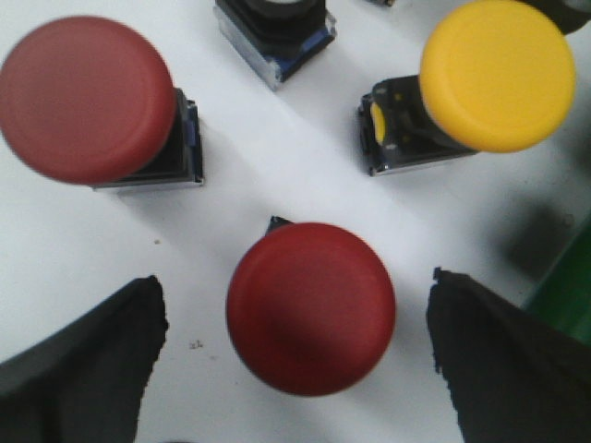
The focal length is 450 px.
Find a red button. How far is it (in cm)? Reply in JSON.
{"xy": [312, 305], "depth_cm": 10.2}
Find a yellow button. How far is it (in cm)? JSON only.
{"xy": [497, 76], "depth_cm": 10.9}
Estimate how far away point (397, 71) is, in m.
0.188
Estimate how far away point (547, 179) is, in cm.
19.0
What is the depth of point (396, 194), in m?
0.184
